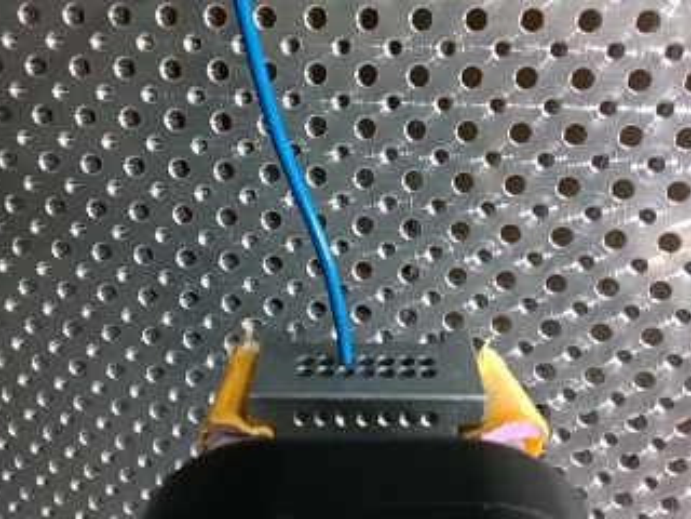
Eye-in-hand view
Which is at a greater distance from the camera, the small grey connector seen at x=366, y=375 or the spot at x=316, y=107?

the spot at x=316, y=107

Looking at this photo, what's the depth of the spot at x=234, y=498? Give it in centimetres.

7.5 cm

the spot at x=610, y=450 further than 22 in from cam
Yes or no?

no

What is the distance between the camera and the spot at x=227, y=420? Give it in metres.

0.105 m

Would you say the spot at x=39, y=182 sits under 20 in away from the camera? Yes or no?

yes

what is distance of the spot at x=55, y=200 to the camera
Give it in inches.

11.8 in

